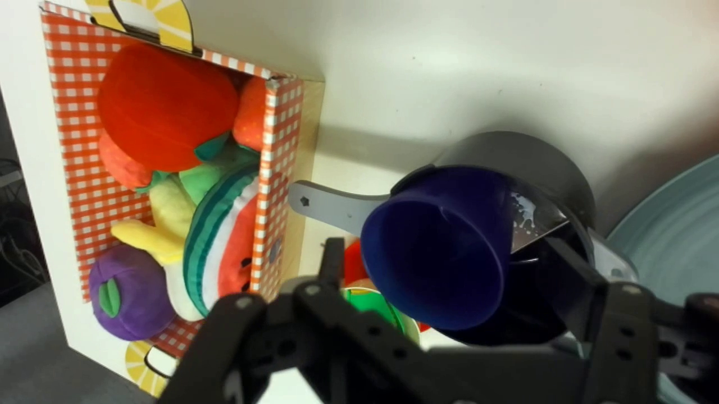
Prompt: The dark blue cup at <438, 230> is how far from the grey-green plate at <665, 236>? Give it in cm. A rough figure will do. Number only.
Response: 13

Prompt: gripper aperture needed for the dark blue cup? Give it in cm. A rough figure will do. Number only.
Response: 8

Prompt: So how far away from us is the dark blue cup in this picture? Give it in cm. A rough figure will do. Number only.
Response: 27

